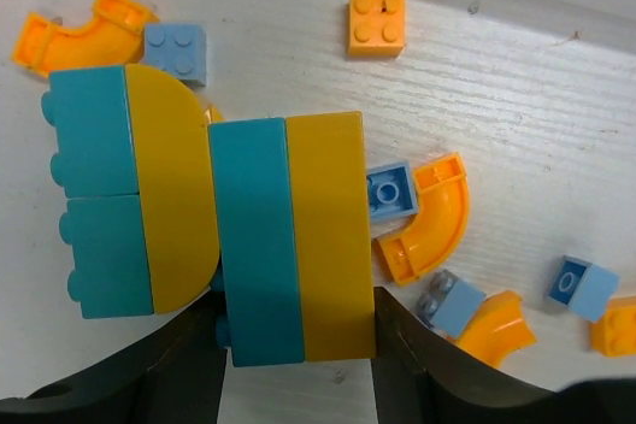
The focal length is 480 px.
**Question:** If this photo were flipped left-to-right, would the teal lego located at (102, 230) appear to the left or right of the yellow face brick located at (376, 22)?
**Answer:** Right

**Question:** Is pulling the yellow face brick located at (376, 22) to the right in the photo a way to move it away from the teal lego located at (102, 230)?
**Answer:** Yes

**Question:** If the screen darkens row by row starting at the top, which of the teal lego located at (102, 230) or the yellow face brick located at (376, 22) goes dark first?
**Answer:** The yellow face brick

